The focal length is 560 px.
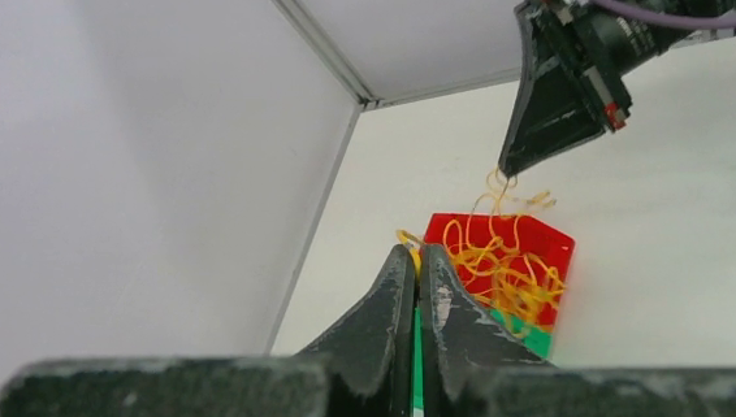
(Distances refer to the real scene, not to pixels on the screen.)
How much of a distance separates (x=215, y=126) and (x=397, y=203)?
30.5cm

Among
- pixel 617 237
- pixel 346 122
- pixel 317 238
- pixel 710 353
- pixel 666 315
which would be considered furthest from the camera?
pixel 346 122

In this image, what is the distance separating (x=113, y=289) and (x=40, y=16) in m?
0.34

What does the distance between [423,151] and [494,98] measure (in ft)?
0.49

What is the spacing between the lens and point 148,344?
77.1cm

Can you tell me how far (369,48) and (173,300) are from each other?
0.56 m

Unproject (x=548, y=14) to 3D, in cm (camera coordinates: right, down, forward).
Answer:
(11.5, -12.3, 34.2)

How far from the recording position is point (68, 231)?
0.70 m

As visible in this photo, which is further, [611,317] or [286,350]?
[286,350]

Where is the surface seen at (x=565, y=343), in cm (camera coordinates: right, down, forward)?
(22.5, 15.4, 62.5)

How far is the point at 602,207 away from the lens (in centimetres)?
69.0

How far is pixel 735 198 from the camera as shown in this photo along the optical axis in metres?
0.60

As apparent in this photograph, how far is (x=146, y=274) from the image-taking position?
2.546ft

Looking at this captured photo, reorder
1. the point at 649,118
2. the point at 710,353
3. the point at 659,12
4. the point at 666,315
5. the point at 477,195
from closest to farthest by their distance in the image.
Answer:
the point at 659,12
the point at 710,353
the point at 666,315
the point at 649,118
the point at 477,195

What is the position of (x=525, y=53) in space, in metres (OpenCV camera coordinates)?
(0.108, -0.105, 0.370)

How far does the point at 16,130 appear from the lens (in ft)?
2.19

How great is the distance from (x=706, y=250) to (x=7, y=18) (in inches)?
32.50

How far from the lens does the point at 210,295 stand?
851mm

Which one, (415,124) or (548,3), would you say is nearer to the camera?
(548,3)

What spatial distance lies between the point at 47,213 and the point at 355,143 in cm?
52.6

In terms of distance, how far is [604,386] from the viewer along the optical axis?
3.2cm

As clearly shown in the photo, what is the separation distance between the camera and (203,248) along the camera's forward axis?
849 mm

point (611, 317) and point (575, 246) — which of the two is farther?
point (575, 246)
